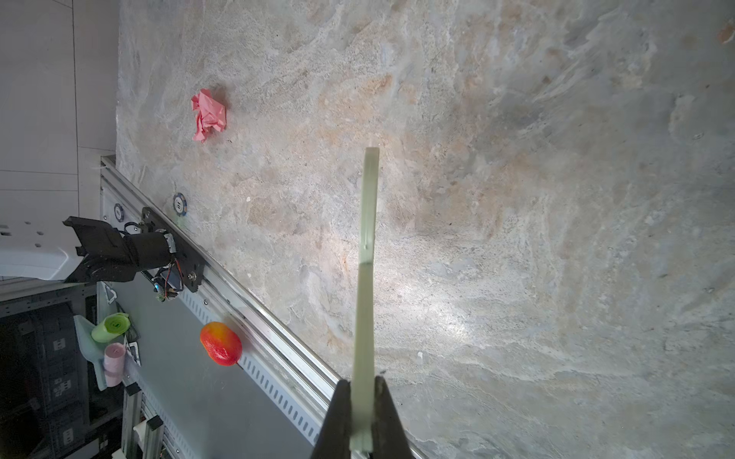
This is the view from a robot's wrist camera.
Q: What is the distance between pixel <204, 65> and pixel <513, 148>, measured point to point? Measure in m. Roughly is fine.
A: Straight line: 0.43 meters.
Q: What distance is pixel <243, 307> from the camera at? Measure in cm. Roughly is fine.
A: It's 42 centimeters away.
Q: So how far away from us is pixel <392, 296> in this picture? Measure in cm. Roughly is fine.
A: About 29 centimeters from the camera.
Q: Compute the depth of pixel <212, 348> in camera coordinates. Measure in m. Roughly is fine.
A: 0.40 meters or so.
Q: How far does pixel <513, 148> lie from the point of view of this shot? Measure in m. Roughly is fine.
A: Maybe 0.21 meters.
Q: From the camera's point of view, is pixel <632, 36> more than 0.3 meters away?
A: No
